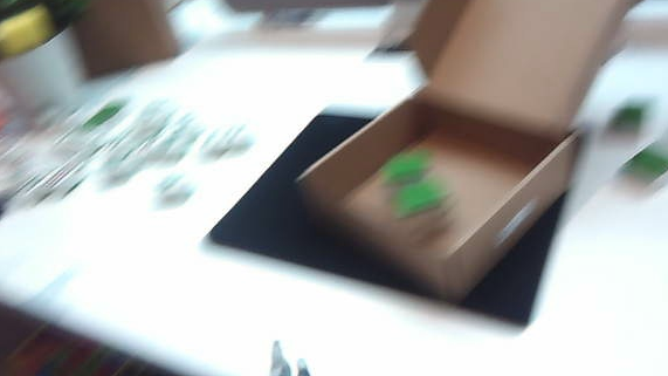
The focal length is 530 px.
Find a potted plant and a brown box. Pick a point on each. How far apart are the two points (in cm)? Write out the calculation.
Potted plant: pixel (32, 29), depth ≈ 91.0 cm
Brown box: pixel (131, 12), depth ≈ 104.6 cm
Offset in the image plane ≈ 13.5 cm
Depth offset = 104.6 - 91.0 = 13.6 cm
Distance = √(offset in the image plane² + depth offset²) = √(13.5² + 13.6²) = 19.2 cm
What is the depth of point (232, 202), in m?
0.657
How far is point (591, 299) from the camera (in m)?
0.436
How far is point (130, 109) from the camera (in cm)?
95.3
